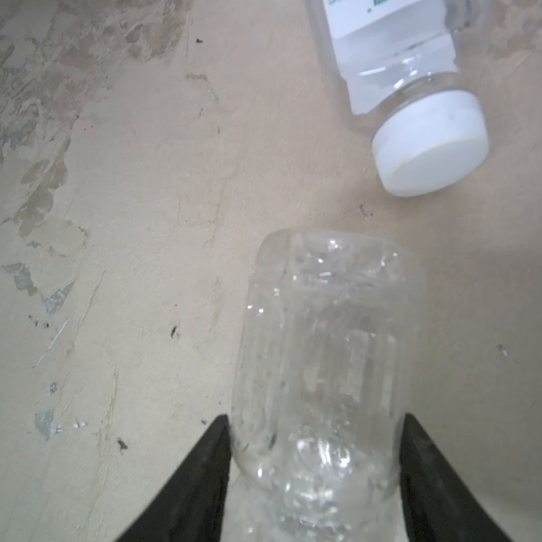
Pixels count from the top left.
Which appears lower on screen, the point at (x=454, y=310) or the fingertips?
the fingertips
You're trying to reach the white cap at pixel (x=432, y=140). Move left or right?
right
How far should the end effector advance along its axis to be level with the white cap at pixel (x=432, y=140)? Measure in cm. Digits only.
4.6
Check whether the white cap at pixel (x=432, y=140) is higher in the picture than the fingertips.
yes
